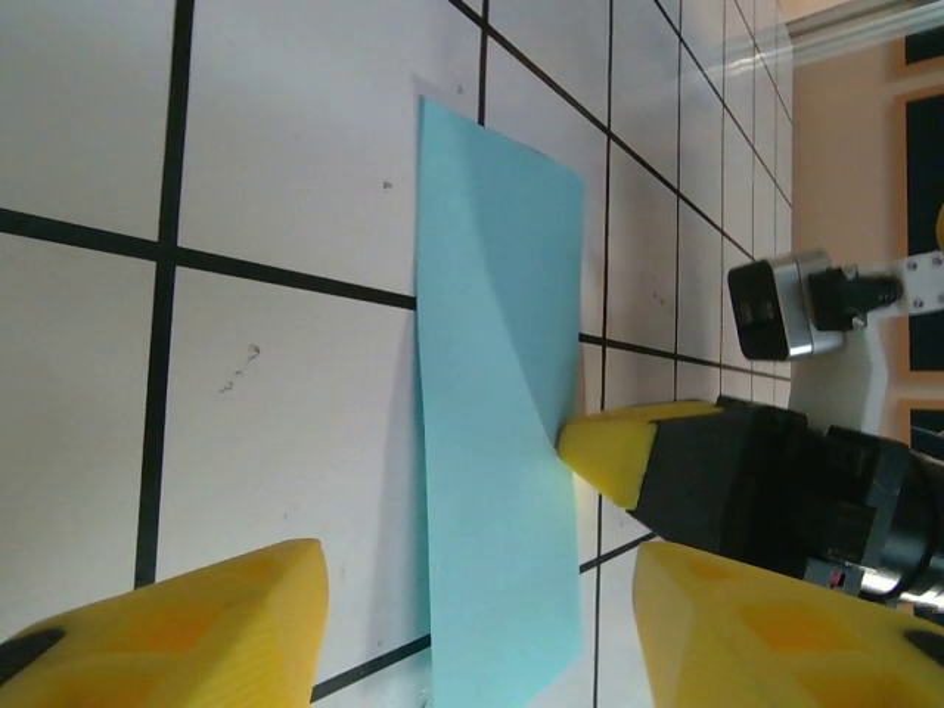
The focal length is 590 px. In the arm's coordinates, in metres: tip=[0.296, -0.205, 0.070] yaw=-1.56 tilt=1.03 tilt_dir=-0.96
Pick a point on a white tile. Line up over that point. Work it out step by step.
White tile: at (86, 65)
Going straight down, the gripper lands at: (256, 518)
Offset right in the image ~ -0.037 m
Offset up in the image ~ 0.086 m
Image right, in the arm's axes = (cos(yaw), sin(yaw)) = (cos(-1.56), sin(-1.56)) = (0.011, -1.000)
Image up, in the arm's axes = (-sin(yaw), cos(yaw)) = (1.000, 0.011)
Move = offset right * image right + offset up * image up = -0.037 * (0.011, -1.000) + 0.086 * (1.000, 0.011) = (0.086, 0.038) m
New position = tip + move = (0.296, -0.205) + (0.086, 0.038) = (0.382, -0.167) m
Length of the move = sqrt(0.086**2 + 0.038**2) = 0.094 m
Lined up to begin with (within 0.02 m)? 0.094 >= 0.02, so no
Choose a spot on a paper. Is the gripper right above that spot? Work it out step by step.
Paper: at (499, 227)
Going straight down, the gripper lands at: (256, 518)
Offset right in the image ~ 0.091 m
Offset up in the image ~ 0.084 m
Image right, in the arm's axes = (cos(yaw), sin(yaw)) = (cos(-1.56), sin(-1.56)) = (0.011, -1.000)
Image up, in the arm's axes = (-sin(yaw), cos(yaw)) = (1.000, 0.011)
Move = offset right * image right + offset up * image up = 0.091 * (0.011, -1.000) + 0.084 * (1.000, 0.011) = (0.085, -0.090) m
New position = tip + move = (0.296, -0.205) + (0.085, -0.090) = (0.381, -0.295) m
Length of the move = sqrt(0.085**2 + (-0.090)**2) = 0.124 m
Lined up (within 0.02 m)? 0.124 >= 0.02, so no
